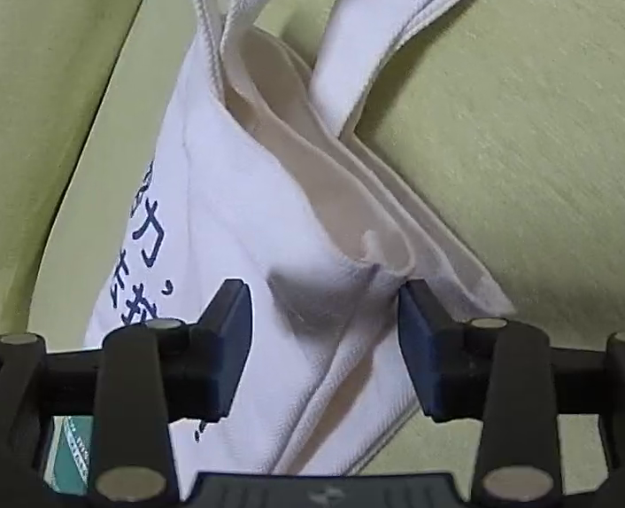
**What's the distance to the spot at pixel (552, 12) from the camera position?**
around 0.187 m

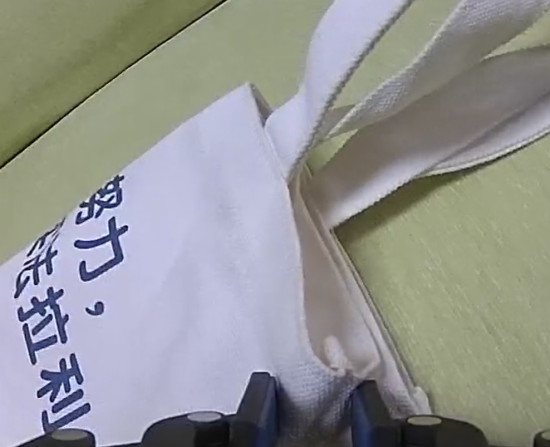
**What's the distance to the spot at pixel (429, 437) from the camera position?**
around 0.096 m

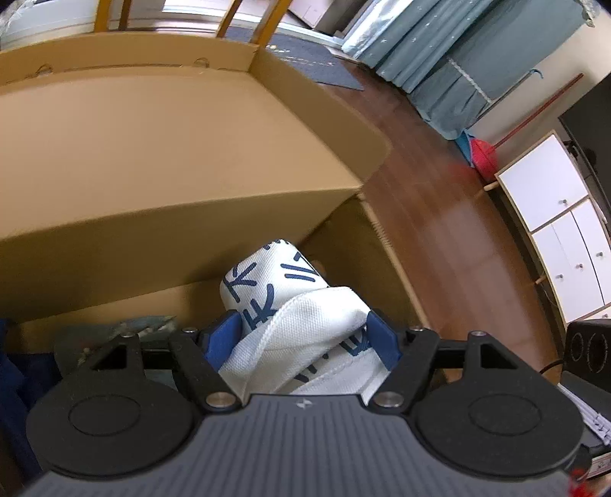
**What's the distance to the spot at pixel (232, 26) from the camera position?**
around 0.773 m

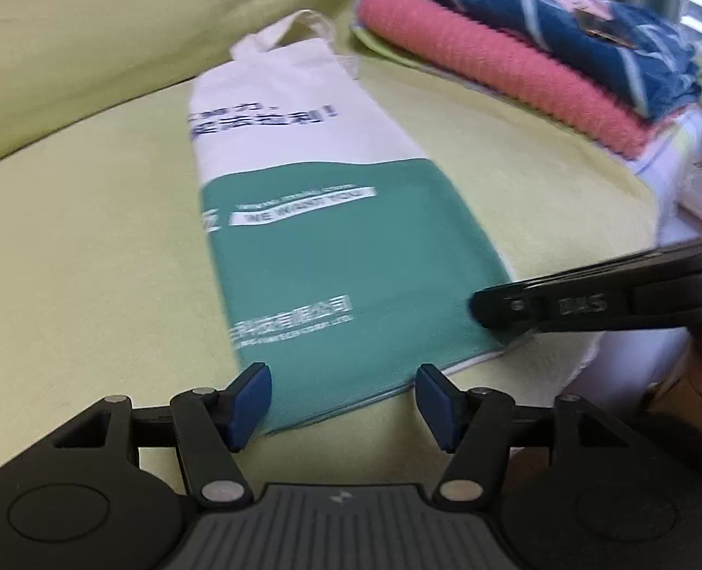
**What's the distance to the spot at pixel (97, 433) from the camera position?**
around 0.079 m

